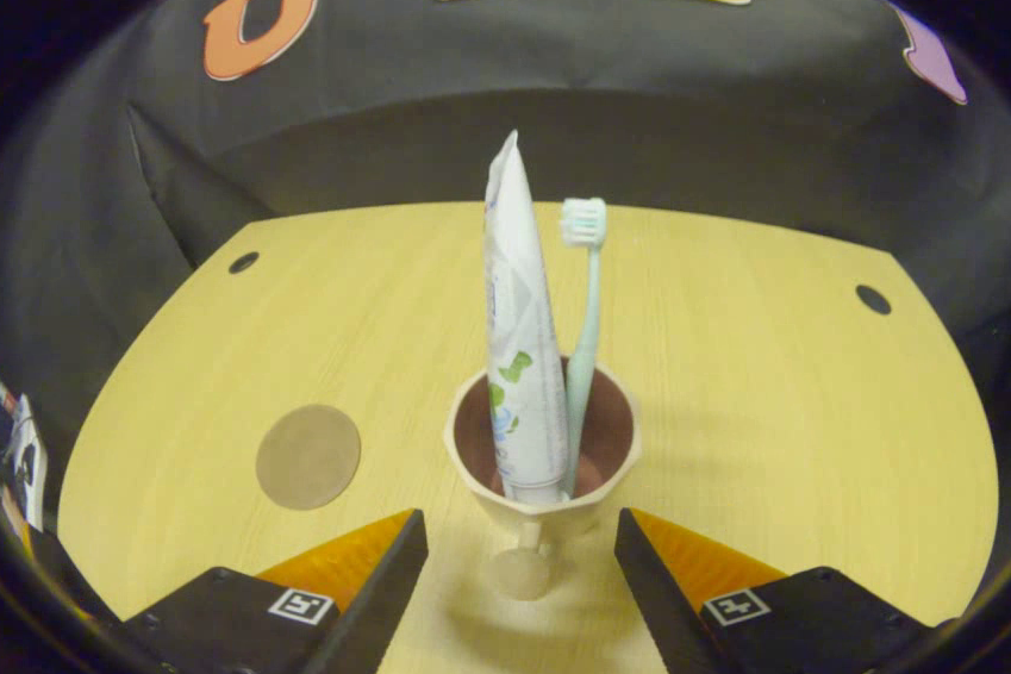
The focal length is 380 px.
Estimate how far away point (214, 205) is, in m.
0.48
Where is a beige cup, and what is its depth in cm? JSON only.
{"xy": [531, 516], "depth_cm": 12.3}
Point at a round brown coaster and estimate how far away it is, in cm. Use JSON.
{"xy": [306, 457], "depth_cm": 22.9}
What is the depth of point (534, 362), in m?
0.13
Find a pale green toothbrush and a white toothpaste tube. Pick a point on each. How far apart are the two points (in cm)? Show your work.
Pale green toothbrush: at (585, 353), depth ≈ 15.2 cm
White toothpaste tube: at (519, 319), depth ≈ 12.4 cm
Difference across the image ≈ 2.9 cm
Depth difference = 15.2 − 12.4 = 2.8 cm
Total distance = √(difference across the image² + depth difference²) = √(2.9² + 2.8²) = 4.0 cm
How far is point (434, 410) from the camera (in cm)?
25.2
